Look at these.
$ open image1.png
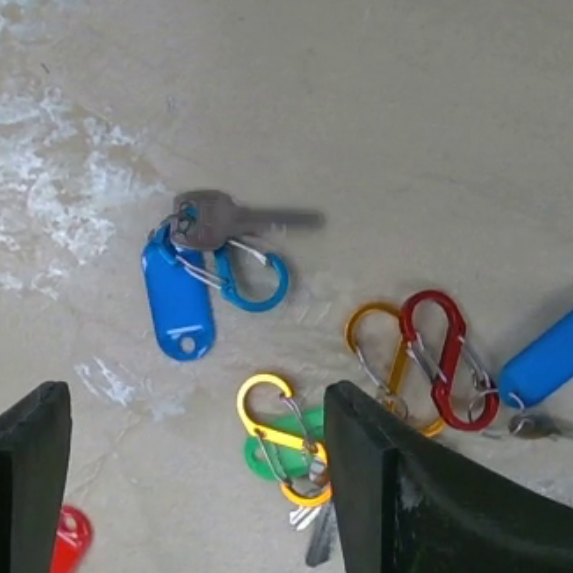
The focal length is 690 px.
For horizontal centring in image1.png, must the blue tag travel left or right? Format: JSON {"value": "right"}
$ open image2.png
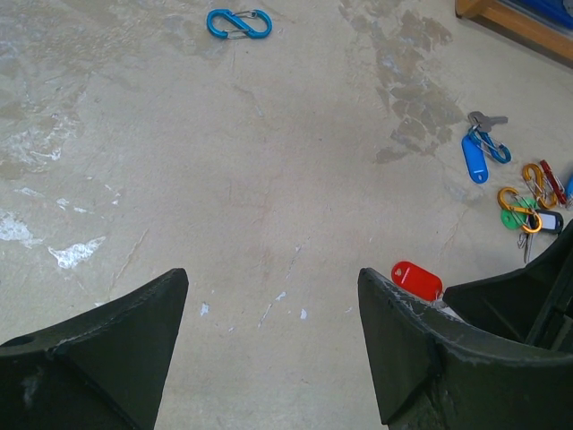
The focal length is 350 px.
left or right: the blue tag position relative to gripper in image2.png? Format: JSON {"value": "right"}
